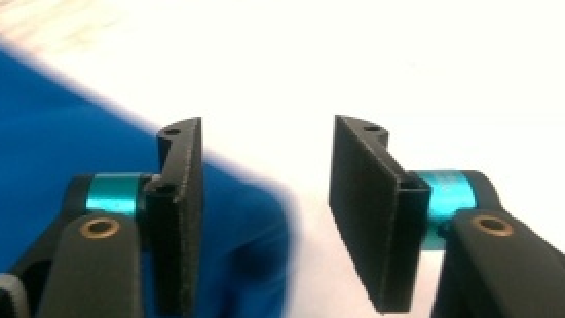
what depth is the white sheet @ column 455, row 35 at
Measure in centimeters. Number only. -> 22.3
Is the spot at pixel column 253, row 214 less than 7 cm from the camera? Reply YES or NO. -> NO.
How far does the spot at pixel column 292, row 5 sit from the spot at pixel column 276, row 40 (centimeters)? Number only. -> 2.8
